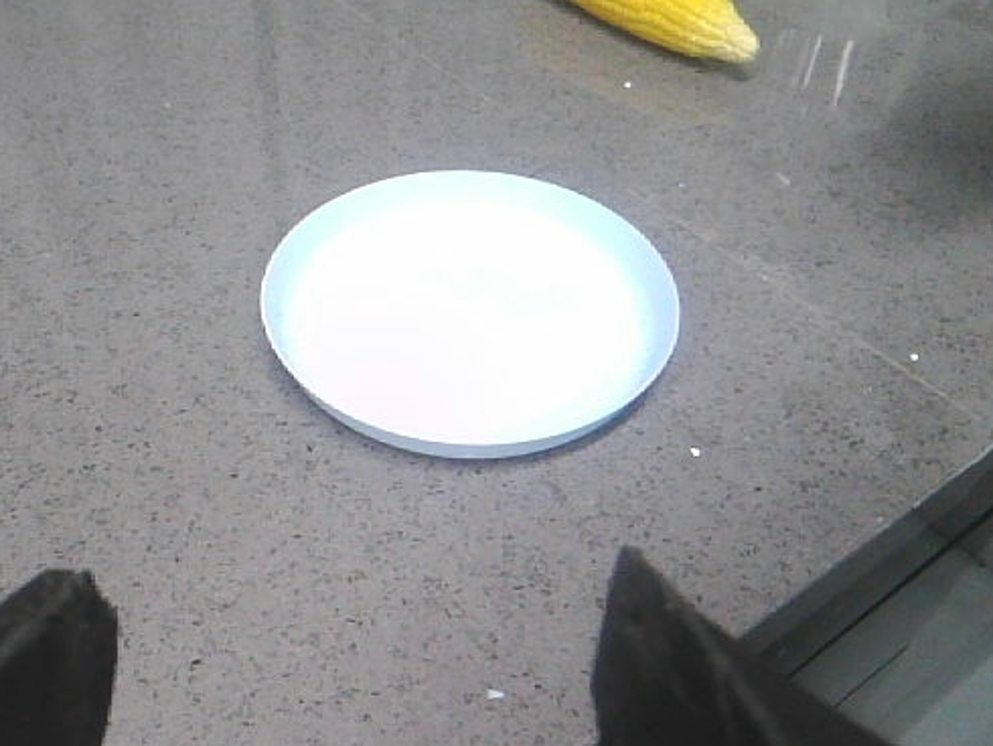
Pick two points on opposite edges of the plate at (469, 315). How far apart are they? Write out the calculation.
True size ≈ 17.9 cm
Edges: (262, 314), (677, 314)
Size in pixels = 677 - 262 = 415 px
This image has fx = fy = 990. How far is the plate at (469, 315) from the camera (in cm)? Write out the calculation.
Distance = focal length * true size / size in pixels = 990 * 17.9 / 415 = 42.7 cm
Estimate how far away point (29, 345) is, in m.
0.449
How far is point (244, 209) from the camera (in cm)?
51.5
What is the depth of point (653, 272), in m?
0.449
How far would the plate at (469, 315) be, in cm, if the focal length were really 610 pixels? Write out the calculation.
Distance = focal length * true size / size in pixels = 610 * 17.9 / 415 = 26.3 cm
